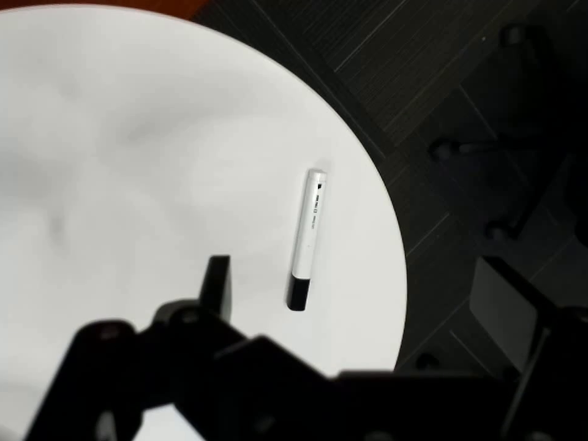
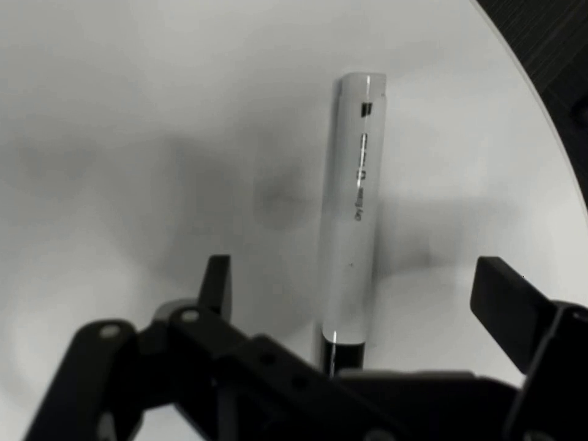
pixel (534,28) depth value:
0.906m
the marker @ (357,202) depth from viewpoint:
0.169m
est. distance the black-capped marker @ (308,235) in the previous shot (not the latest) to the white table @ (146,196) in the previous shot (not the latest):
0.153m
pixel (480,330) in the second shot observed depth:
0.197m
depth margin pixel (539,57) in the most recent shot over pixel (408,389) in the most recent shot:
0.830m
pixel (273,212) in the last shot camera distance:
0.179m
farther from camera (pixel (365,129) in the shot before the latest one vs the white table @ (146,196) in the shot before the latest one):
pixel (365,129) in the shot before the latest one
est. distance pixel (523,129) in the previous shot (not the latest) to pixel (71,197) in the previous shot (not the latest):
1.359m
